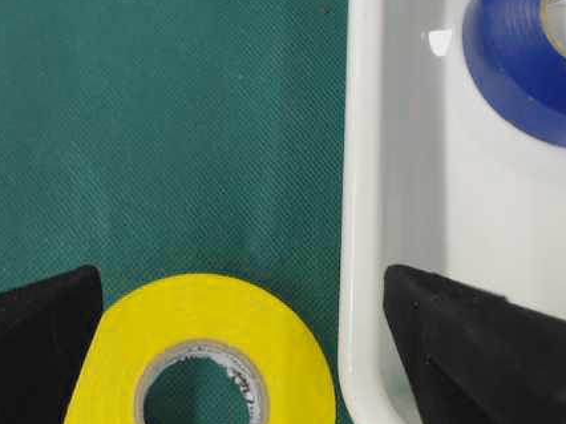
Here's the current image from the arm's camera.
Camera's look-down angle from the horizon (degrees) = 70°
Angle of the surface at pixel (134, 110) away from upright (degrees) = 90°
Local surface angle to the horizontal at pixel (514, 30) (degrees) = 2°
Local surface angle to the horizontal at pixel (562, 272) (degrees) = 0°
